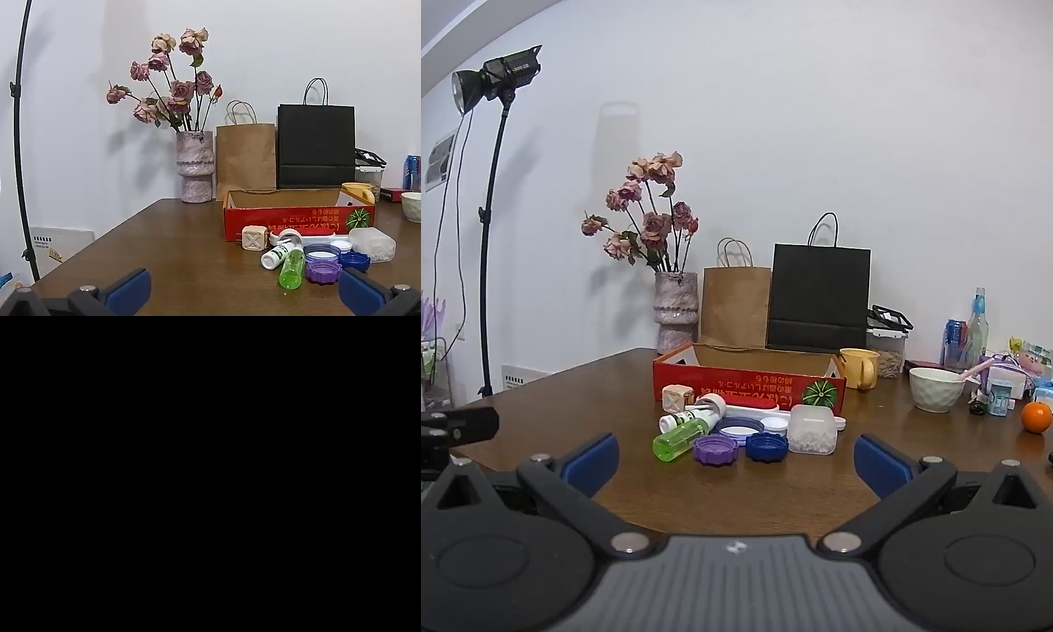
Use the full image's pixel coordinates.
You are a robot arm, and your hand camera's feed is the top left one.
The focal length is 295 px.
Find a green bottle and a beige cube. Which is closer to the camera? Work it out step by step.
Green bottle: at (291, 267), depth ~ 40.8 cm
Beige cube: at (255, 237), depth ~ 54.1 cm
Comparison: 40.8 < 54.1
Closer to the camera: green bottle
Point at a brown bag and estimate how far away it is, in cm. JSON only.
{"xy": [245, 156], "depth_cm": 98.0}
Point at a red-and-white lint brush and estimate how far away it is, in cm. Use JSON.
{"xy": [306, 235], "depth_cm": 55.0}
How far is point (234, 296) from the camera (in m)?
0.384
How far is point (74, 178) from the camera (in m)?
1.106
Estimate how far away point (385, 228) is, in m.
0.656
